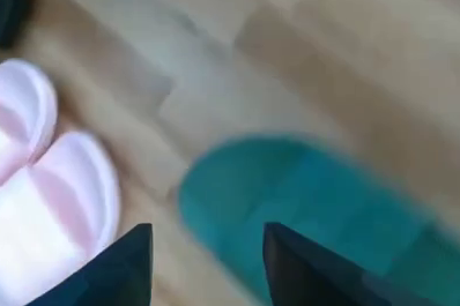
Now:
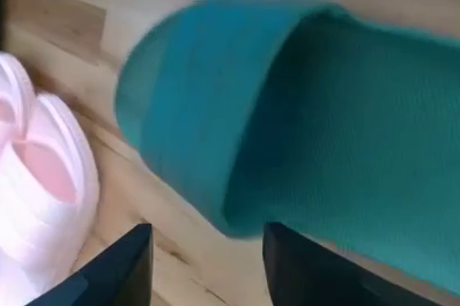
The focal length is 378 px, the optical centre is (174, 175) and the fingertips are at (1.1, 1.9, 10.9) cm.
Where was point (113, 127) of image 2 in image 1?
[153, 191]
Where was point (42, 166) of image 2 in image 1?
[58, 204]
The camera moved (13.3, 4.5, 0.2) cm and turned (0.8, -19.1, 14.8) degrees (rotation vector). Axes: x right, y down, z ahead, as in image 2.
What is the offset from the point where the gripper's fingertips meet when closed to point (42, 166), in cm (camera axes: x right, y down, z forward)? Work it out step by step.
Same point in image 1: (58, 204)
Lens distortion: small
Corrected for the turn = (58, 204) rotated by (-0.8, 19.1, -14.8) degrees = (197, 220)
Parallax in x = 197 - 42 = 155 px
Pixels from centre = 197 - 174 = 23 px
Depth = (focal length * move right - pixels from centre * move ahead) / parallax = (378 * 13.3 - 23 * 0.2) / 155 = (5027.4 - 4.6) / 155 = 5022.8 / 155 = 32.4 cm
Right of the camera ≈ -11.5 cm
Down from the camera ≈ -0.7 cm
Offset = (right, down, depth) - fingertips = (-11.5, -0.7, 32.4) - (1.1, 1.9, 10.9) = (-12.6, -2.6, 21.5) cm
If I closed now, would that point be between the fingertips? no
